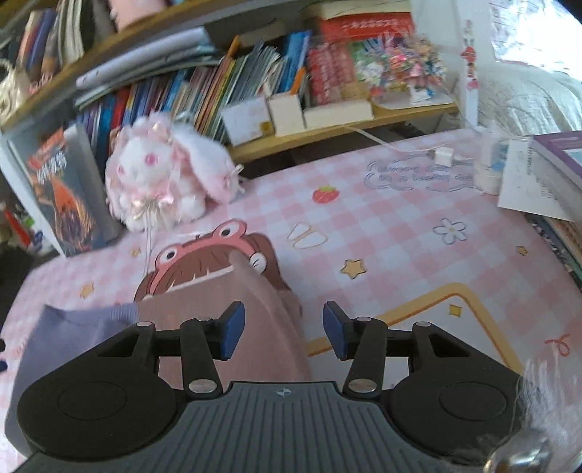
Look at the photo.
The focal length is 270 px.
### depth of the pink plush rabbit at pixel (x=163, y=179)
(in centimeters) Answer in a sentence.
The camera is separated from the pink plush rabbit at pixel (x=163, y=179) by 34.4 centimeters.

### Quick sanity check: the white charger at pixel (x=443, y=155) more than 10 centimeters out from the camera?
yes

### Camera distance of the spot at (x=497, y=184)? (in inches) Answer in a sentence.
The spot at (x=497, y=184) has a depth from the camera of 10.4 inches.

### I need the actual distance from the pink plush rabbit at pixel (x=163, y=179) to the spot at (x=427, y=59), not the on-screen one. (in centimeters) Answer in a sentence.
The Euclidean distance from the pink plush rabbit at pixel (x=163, y=179) to the spot at (x=427, y=59) measures 51.0 centimeters.

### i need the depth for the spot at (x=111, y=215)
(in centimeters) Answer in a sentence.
The spot at (x=111, y=215) appears at a camera distance of 40.7 centimeters.

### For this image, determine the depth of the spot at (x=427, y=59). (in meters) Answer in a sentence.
From the viewpoint of this photo, the spot at (x=427, y=59) is 0.371 meters away.

